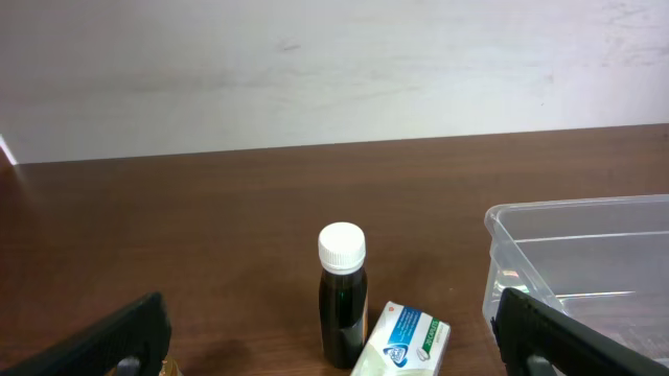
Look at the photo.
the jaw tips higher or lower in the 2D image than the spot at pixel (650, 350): higher
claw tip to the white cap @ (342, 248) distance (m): 0.11
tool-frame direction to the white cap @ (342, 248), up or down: down
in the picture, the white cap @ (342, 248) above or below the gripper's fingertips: above
